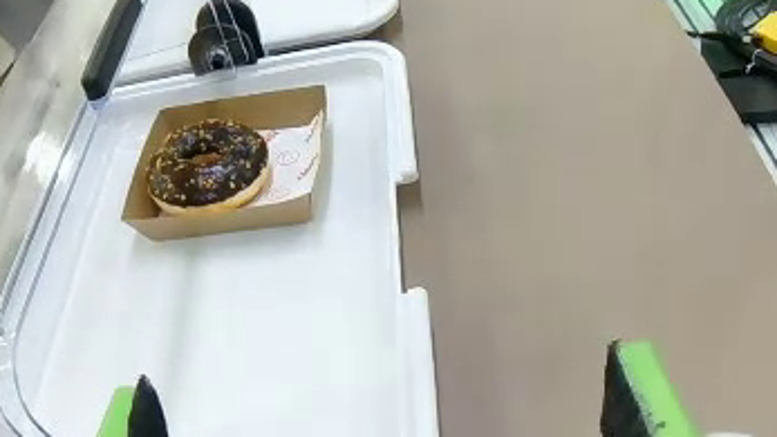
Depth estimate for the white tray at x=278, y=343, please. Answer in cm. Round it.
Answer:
The depth is 48 cm.
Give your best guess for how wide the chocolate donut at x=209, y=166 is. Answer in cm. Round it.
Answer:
Something like 9 cm.
